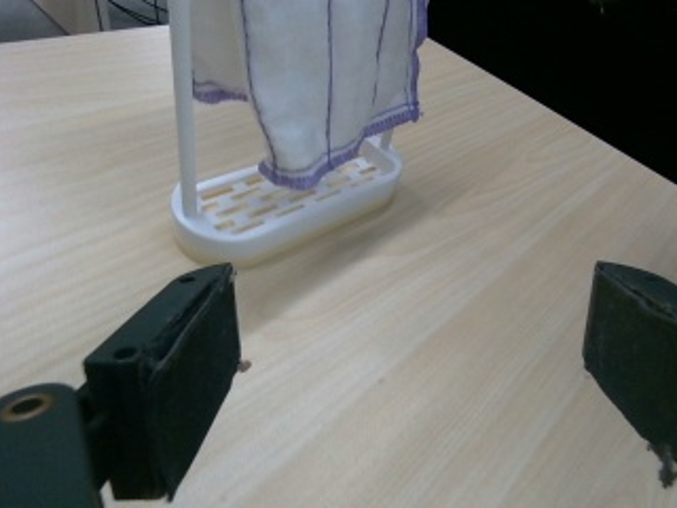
> Please give distance of the rack at column 290, row 206 from the point at column 62, row 185. (in cm) Leave out the unit.
14
> Please give distance of the point at column 221, row 92 from the point at column 15, row 236. (in cm) Leave out the unit.
14
> Please give distance of the point at column 540, row 358 from the point at column 500, row 367. (in cm) Leave out the unit.
3
> Please give distance of the point at column 460, row 132 from the point at column 364, row 164. (in cm) Leave out the unit.
14
